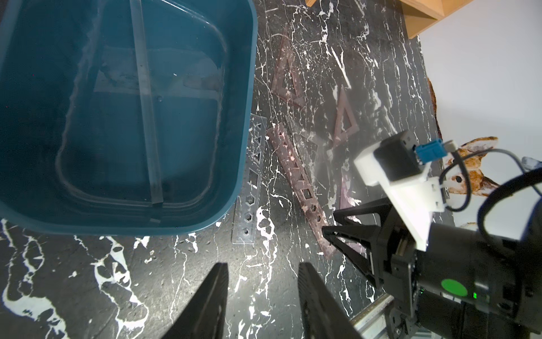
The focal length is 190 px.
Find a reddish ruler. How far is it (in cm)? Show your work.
Location: (295, 181)
Endpoints: (273, 127), (333, 251)
Apparent size = sqrt((333 - 273)^2 + (251 - 127)^2) = 138 px
Real size: about 20.7 cm
Distance = focal length * real size / apparent size = 190 * 20.7 / 138 = 28.5 cm
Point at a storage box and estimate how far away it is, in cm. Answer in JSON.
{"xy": [44, 131], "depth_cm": 15.6}
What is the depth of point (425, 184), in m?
0.176
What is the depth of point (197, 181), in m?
0.216
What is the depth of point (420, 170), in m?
0.166
